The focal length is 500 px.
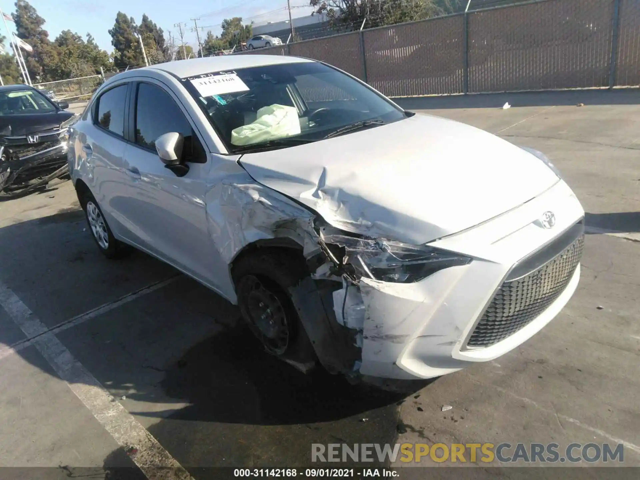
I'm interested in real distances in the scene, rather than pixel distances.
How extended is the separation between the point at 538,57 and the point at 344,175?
1213cm

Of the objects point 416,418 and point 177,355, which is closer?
point 416,418

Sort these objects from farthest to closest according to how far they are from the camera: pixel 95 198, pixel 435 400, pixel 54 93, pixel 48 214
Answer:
pixel 54 93
pixel 48 214
pixel 95 198
pixel 435 400

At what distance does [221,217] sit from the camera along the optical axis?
3053 mm

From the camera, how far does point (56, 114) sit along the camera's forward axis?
9633 mm

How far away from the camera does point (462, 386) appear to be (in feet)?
9.63

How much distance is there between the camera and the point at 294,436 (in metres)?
2.70

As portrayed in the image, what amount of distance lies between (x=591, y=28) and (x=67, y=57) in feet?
183

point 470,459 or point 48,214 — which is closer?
point 470,459

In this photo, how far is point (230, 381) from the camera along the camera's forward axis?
3197mm

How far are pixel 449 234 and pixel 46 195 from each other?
862cm

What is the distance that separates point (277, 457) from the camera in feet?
8.48

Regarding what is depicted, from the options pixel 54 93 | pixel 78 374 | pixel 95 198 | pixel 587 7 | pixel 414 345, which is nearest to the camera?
pixel 414 345

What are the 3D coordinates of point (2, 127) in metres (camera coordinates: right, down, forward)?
(-5.63, -1.99, 8.79)

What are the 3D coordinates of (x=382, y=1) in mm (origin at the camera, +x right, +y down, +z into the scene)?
(3524, -13395, 27844)

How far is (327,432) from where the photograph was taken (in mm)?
2707

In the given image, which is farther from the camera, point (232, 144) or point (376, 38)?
point (376, 38)

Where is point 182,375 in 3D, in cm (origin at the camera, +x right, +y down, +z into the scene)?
(-93, 91, 334)

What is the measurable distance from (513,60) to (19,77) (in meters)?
65.4

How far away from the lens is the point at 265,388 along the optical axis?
3.10 m

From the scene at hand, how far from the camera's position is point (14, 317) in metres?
4.43

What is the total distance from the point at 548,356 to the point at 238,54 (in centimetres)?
356

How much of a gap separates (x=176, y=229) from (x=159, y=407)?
127 cm
